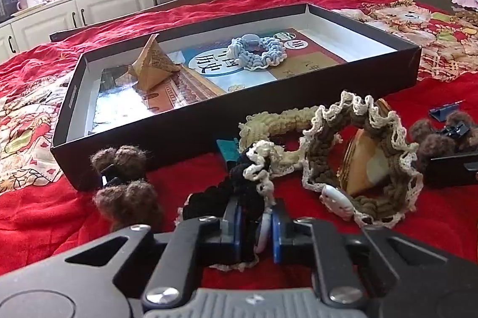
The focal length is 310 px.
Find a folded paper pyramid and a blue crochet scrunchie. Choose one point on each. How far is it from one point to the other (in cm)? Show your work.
Folded paper pyramid: pixel (152, 64), depth ≈ 29.8 cm
Blue crochet scrunchie: pixel (257, 52), depth ≈ 34.2 cm
Difference in the image plane ≈ 10.8 cm
Depth difference = 34.2 − 29.8 = 4.4 cm
Straight-line distance = √(difference in the image plane² + depth difference²) = √(10.8² + 4.4²) = 11.7 cm
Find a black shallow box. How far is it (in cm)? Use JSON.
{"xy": [196, 130], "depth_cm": 21.1}
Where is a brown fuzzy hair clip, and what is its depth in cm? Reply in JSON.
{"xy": [444, 132], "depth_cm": 17.8}
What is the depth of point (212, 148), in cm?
22.4
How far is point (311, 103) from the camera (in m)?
0.239
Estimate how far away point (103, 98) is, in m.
0.301
